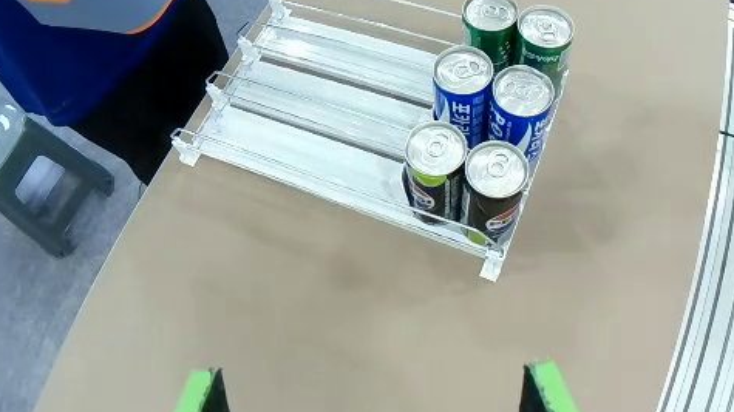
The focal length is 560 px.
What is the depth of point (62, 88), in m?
0.661
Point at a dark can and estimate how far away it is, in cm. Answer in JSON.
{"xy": [489, 13], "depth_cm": 48.1}
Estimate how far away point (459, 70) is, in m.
0.458
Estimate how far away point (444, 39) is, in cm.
64.5
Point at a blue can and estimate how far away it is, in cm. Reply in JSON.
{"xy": [464, 71], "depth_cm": 45.7}
